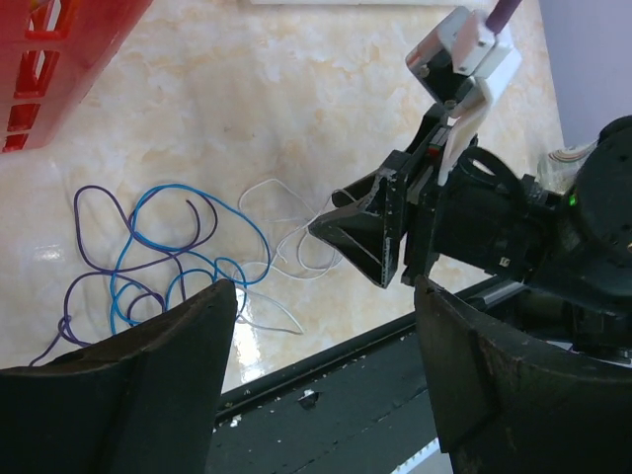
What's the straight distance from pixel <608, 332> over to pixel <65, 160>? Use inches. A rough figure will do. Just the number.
20
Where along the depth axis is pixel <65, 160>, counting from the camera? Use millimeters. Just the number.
238
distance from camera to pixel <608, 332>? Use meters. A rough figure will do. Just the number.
0.40
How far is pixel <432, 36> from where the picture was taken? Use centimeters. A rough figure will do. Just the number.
17
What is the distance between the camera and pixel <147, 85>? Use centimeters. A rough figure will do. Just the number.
27
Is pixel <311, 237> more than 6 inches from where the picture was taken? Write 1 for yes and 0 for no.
1
